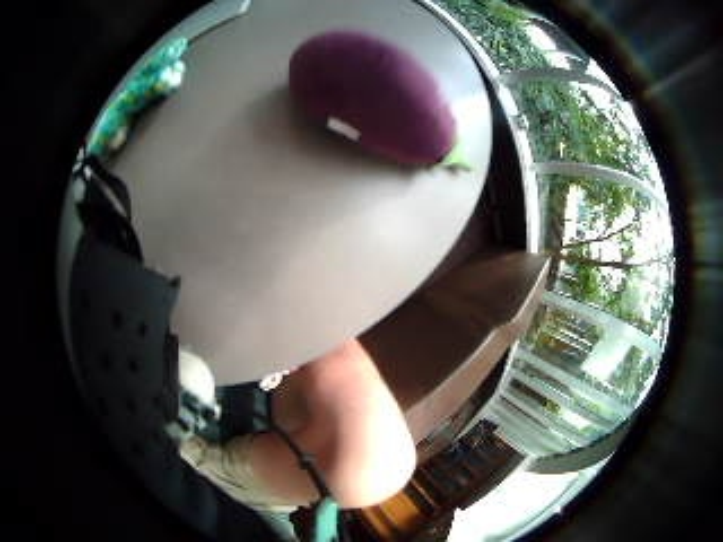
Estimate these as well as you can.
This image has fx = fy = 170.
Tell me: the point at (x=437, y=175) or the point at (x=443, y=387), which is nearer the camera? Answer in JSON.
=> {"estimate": "point at (x=437, y=175)"}
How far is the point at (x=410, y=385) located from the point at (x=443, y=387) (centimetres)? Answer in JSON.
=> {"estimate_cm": 11.5}
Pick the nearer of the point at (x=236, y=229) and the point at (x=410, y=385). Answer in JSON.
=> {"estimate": "point at (x=236, y=229)"}
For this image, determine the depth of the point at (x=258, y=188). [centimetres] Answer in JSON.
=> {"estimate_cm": 12.2}
